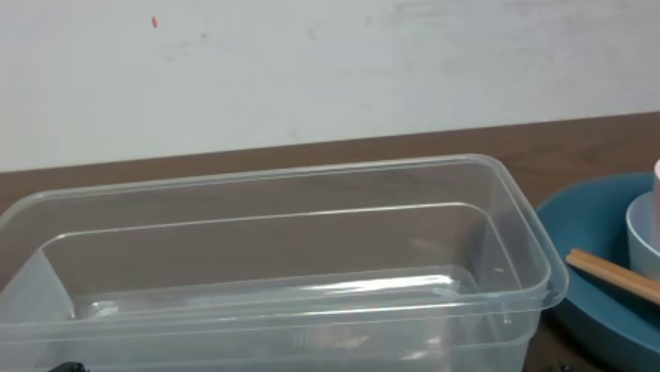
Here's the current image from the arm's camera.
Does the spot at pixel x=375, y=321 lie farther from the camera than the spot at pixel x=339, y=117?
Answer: No.
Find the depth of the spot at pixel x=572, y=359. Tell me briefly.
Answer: That's 11 inches.
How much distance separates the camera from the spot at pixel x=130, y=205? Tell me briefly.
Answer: The spot at pixel x=130, y=205 sits about 13 inches away.
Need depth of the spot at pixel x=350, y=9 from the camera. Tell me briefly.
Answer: Close to 22 inches.
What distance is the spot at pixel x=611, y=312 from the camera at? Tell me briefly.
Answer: It's 12 inches away.
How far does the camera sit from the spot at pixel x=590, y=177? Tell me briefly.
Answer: The camera is 19 inches from the spot at pixel x=590, y=177.
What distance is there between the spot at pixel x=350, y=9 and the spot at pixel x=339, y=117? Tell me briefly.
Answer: 5 inches
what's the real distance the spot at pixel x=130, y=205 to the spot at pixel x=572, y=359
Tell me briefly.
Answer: Straight line: 12 inches.
